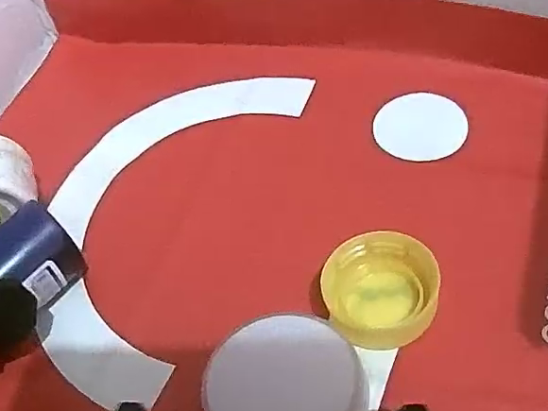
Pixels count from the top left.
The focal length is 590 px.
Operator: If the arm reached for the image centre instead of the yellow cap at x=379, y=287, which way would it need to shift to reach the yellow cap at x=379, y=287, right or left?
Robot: right
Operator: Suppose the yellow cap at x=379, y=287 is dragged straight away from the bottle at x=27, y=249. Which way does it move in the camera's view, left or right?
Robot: right
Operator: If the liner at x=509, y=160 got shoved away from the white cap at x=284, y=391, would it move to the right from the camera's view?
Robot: yes
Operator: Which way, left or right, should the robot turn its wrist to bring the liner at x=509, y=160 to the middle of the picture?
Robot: right
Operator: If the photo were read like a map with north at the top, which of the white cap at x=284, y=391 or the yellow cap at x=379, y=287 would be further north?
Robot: the yellow cap
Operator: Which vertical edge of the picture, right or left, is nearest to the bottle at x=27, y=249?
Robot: left
